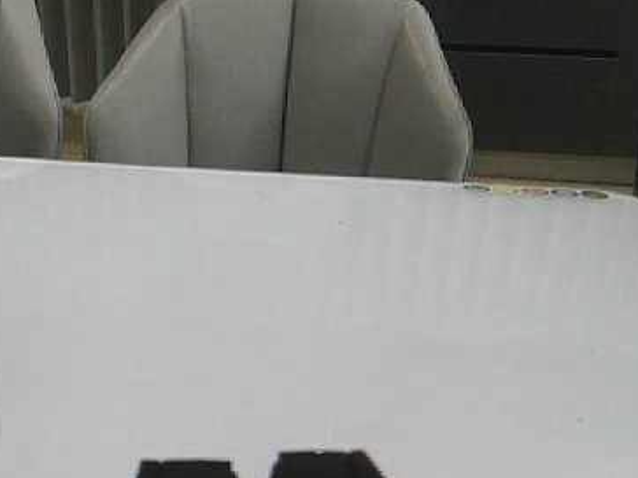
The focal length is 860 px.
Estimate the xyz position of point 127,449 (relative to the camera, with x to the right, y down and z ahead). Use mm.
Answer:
(-97, 107, 427)

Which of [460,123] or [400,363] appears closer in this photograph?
[400,363]

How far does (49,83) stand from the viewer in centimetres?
106.8

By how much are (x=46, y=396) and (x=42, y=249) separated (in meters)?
0.218

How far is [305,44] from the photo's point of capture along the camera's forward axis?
1.152 m

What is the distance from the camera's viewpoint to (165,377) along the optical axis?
19.51 inches

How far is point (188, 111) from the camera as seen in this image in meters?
1.137

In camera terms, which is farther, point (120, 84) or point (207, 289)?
point (120, 84)

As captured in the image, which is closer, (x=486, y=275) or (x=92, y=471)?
(x=92, y=471)

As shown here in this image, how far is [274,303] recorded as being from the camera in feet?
1.964

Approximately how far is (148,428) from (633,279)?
0.408m

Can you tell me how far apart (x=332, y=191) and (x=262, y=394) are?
0.376 metres

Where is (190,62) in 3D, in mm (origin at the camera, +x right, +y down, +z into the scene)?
(-169, -231, 1132)

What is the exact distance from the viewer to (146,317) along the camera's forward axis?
564 mm

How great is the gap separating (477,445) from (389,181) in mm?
448

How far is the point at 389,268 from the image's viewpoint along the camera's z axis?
66.9cm

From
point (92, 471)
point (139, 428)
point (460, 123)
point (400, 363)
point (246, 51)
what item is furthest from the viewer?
point (246, 51)

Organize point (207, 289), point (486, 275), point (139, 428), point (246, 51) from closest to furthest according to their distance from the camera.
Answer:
1. point (139, 428)
2. point (207, 289)
3. point (486, 275)
4. point (246, 51)

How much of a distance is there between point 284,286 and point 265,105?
1.890ft

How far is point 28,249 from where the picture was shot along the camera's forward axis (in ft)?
2.154

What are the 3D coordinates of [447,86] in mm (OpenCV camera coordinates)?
(151, -179, 1055)

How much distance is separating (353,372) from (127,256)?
0.751 ft

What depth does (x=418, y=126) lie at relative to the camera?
106.0cm
